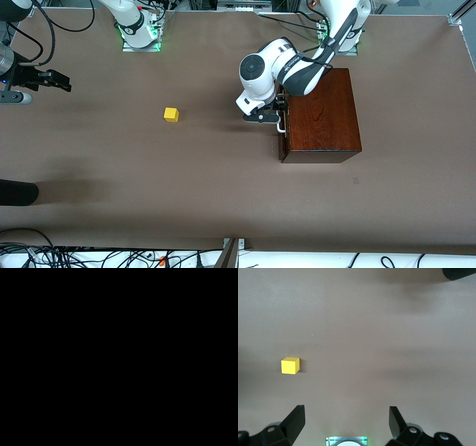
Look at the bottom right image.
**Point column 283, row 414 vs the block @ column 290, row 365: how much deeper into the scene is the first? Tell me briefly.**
Close to 0.115 m.

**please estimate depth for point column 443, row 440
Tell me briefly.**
About 0.092 m.

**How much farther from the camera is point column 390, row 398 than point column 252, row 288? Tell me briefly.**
Roughly 0.141 m farther from the camera.

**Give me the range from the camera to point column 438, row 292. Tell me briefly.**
Estimated at 0.504 m.

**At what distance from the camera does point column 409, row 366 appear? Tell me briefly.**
Roughly 0.581 m from the viewpoint.

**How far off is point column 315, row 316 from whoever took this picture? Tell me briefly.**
Maybe 0.513 m.

